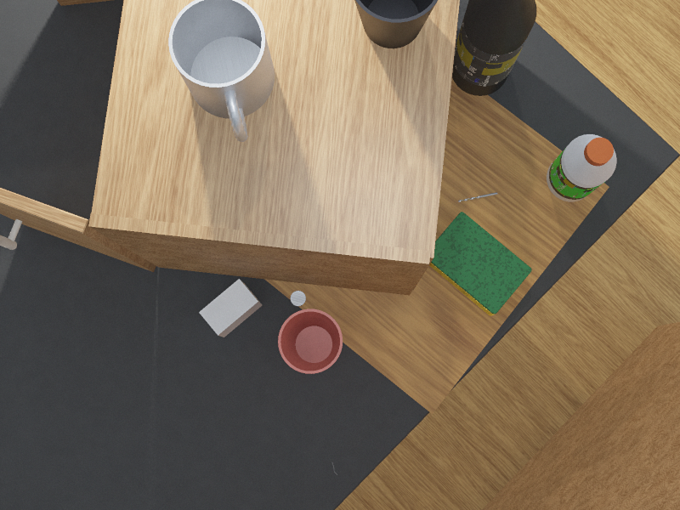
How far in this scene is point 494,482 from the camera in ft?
5.948

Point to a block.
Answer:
(230,308)

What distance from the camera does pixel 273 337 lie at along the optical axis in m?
1.152

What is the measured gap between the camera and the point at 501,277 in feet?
3.680

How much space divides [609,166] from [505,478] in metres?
0.930

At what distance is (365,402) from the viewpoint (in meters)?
1.139

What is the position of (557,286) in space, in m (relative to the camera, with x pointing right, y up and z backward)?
(0.439, -0.064, -1.864)

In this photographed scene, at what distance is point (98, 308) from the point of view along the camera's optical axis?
3.807 feet

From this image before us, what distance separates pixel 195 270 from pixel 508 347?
2.893 ft

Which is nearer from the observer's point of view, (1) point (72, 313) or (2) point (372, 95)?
(2) point (372, 95)

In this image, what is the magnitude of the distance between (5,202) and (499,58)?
55.8 cm

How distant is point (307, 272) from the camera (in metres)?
1.032

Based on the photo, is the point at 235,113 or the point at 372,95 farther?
the point at 372,95

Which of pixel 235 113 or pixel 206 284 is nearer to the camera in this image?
pixel 235 113

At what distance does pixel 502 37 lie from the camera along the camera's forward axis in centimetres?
99.8

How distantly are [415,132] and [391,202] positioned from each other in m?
0.071

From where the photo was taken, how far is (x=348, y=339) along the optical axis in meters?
1.149

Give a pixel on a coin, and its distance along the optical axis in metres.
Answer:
(297, 298), 1.155 metres

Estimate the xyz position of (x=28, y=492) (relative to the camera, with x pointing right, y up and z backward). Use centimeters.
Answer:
(-38.2, -29.1, -113.1)
